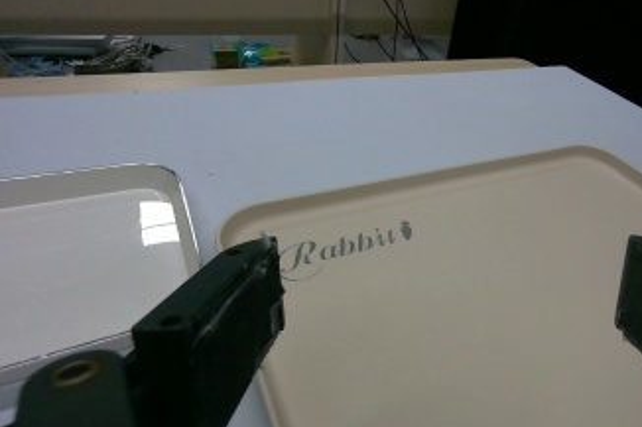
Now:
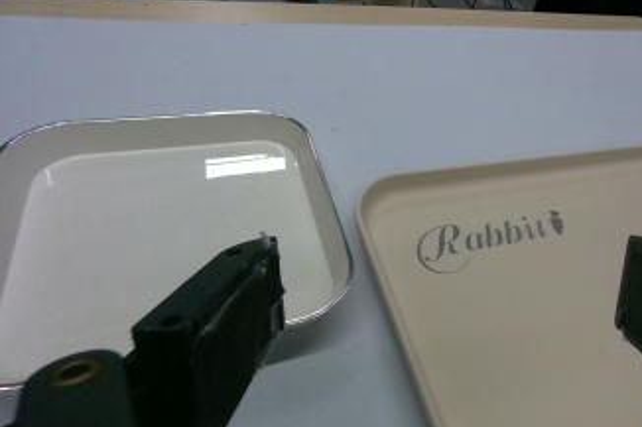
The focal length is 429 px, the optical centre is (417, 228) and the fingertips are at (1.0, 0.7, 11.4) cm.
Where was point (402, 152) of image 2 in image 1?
[270, 187]
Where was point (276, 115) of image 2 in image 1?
[148, 164]
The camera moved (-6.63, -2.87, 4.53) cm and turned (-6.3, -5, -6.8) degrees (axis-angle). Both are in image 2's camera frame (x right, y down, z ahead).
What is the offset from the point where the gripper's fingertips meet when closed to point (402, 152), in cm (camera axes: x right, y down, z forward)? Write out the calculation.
In image 1: (270, 187)
Lens distortion: small
Corrected for the turn = (270, 187) rotated by (6.3, 5, 6.8) degrees = (317, 125)
Shift in x = 317 − 402 = -85 px
Pixels from centre = 317 − 417 = -100 px
Depth = (focal length × move right − pixels from centre × move ahead) ÷ shift = (429 × (-6.63) − (-100) × 4.53) ÷ (-85) = (-2844.27 − (-453)) ÷ (-85) = -2391.27 ÷ (-85) = 28.1 cm
Right of the camera = (x − centre x) × depth ÷ focal length = (402 − 417) × 28.1 ÷ 429 = -1.0 cm
Down from the camera = (y − centre y) × depth ÷ focal length = (152 − 228) × 28.1 ÷ 429 = -5.0 cm
From the fingertips = (right, down, depth) − fingertips = (-1.0, -5.0, 28.1) − (1.0, 0.7, 11.4) = (-2.0, -5.7, 16.7) cm
Would closing now pinch that exact spot? no
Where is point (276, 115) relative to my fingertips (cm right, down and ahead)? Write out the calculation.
In image 1: (148, 164)
Lens distortion: small
Corrected for the turn = (148, 164) rotated by (6.3, 5, 6.8) degrees = (203, 90)
Shift in x = 203 − 276 = -73 px
Pixels from centre = 203 − 417 = -214 px
Depth = (focal length × move right − pixels from centre × move ahead) ÷ shift = (429 × (-6.63) − (-214) × 4.53) ÷ (-73) = (-2844.27 − (-969.42)) ÷ (-73) = -1874.85 ÷ (-73) = 25.7 cm
Right of the camera = (x − centre x) × depth ÷ focal length = (276 − 417) × 25.7 ÷ 429 = -8.4 cm
Down from the camera = (y − centre y) × depth ÷ focal length = (115 − 228) × 25.7 ÷ 429 = -6.8 cm
From the fingertips = (right, down, depth) − fingertips = (-8.4, -6.8, 25.7) − (1.0, 0.7, 11.4) = (-9.4, -7.5, 14.3) cm
Would closing now pinch that exact spot? no
